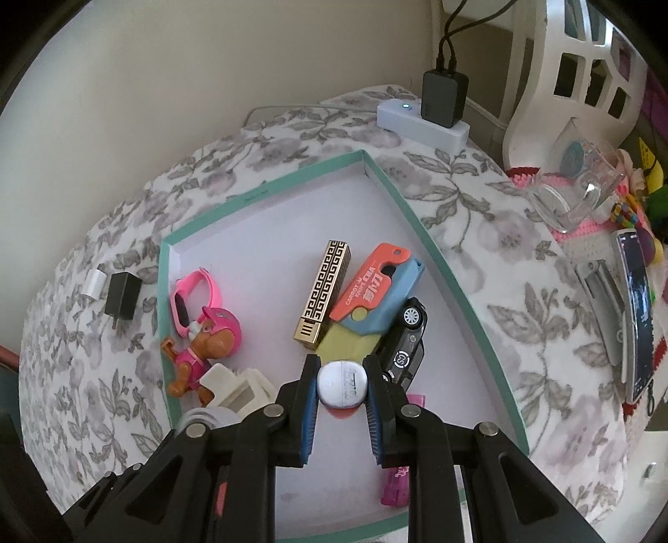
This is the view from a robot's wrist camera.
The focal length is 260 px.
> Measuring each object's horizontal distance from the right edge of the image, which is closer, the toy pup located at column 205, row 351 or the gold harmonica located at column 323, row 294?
the gold harmonica
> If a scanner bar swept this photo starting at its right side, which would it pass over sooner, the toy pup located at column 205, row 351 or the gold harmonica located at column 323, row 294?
the gold harmonica
